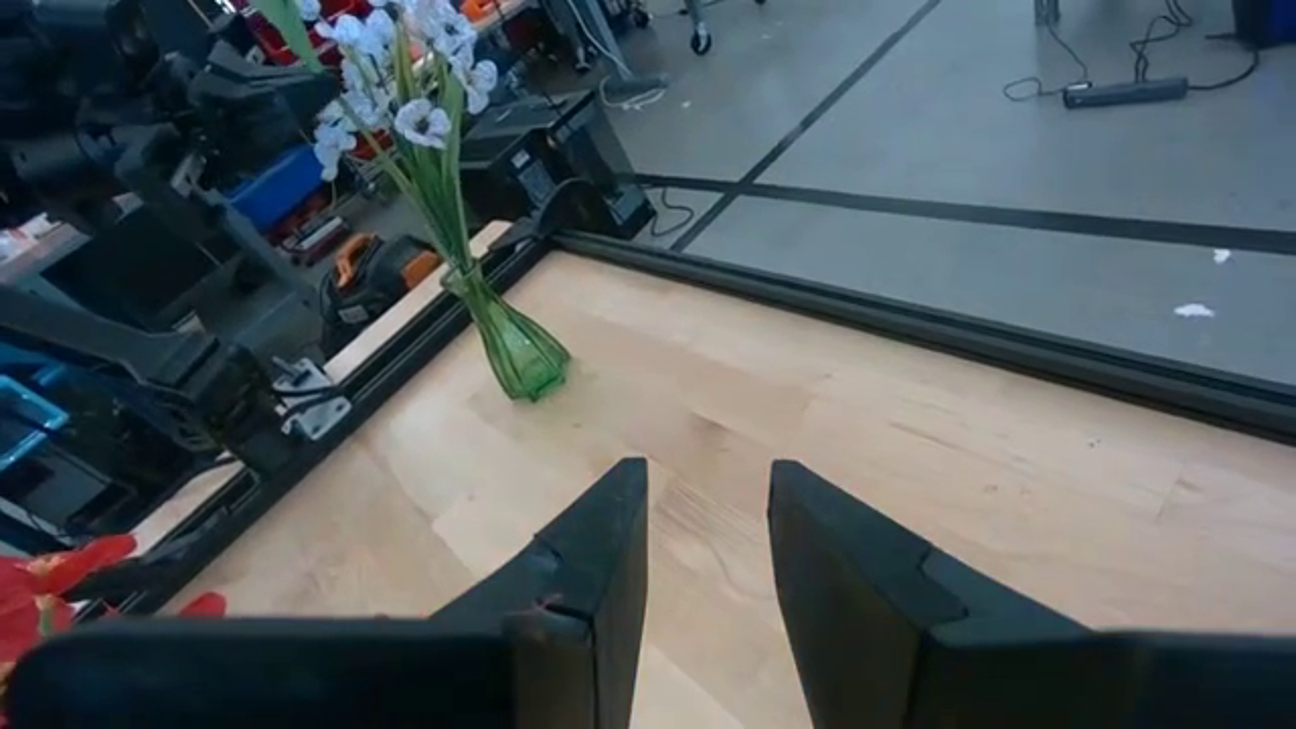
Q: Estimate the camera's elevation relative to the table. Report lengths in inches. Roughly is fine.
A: 13
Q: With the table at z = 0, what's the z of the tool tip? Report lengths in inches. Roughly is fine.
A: 10
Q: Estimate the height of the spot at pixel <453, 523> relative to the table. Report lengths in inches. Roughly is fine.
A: 0
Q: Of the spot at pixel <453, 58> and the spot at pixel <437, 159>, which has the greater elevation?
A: spot at pixel <453, 58>
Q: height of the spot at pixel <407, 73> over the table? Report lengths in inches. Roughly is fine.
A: 11
